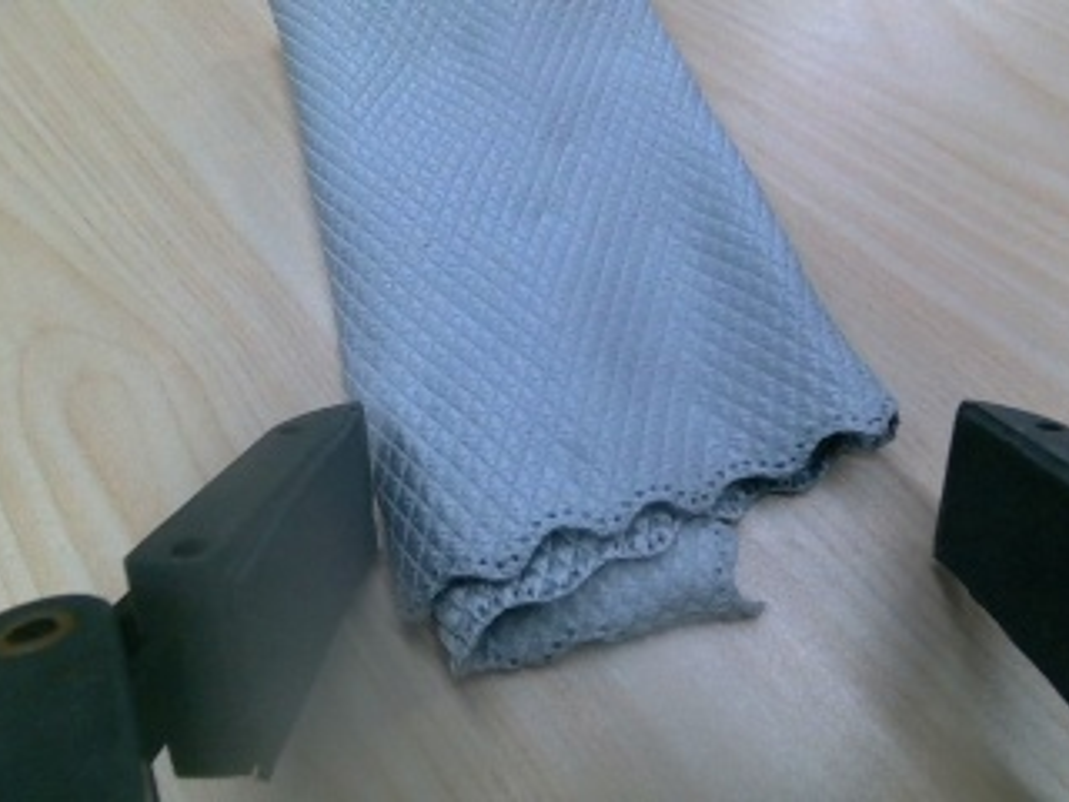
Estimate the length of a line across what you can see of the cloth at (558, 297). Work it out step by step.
Actual size ≈ 7.2 cm
Opposite edges: (341, 347), (787, 246)
Apparent size = √((787 - 341)² + (347 - 246)²) = 457 px
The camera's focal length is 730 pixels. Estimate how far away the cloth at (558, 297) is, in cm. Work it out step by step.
Depth = focal length × actual size / apparent size = 730 × 7.2 / 457 = 11.5 cm
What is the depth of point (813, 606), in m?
0.098
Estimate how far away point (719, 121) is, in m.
0.143
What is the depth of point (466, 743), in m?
0.091
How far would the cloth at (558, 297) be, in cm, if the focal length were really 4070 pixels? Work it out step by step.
Depth = focal length × actual size / apparent size = 4070 × 7.2 / 457 = 64.1 cm
